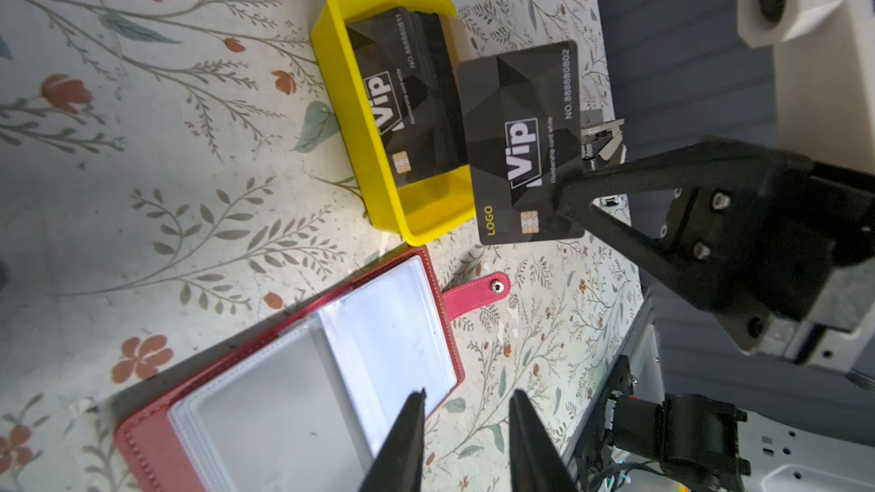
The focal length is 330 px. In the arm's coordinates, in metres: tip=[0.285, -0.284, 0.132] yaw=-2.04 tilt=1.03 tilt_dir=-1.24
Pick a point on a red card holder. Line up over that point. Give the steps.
Red card holder: pixel (147, 440)
Going straight down, the gripper lands at: (306, 361)
Offset right in the image ~ -0.054 m
Offset up in the image ~ -0.018 m
Image right, in the arm's axes = (cos(yaw), sin(yaw)) = (cos(-2.04), sin(-2.04)) = (-0.452, -0.892)
Image up, in the arm's axes = (-sin(yaw), cos(yaw)) = (0.892, -0.452)
Move = offset right * image right + offset up * image up = -0.054 * (-0.452, -0.892) + (-0.018) * (0.892, -0.452) = (0.008, 0.056) m
Target = tip + move = (0.285, -0.284) + (0.008, 0.056) = (0.293, -0.228) m
Length of the move = sqrt(0.008**2 + 0.056**2) = 0.057 m
Already lined up (within 0.02 m)? 0.057 >= 0.02, so no
